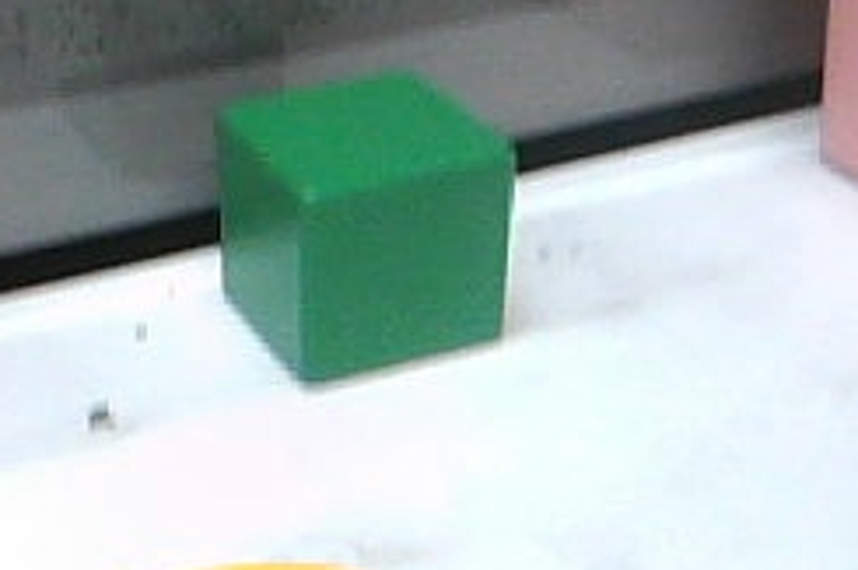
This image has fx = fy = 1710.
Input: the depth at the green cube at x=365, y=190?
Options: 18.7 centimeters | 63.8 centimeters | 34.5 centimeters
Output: 34.5 centimeters
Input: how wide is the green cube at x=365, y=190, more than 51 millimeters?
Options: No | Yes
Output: Yes
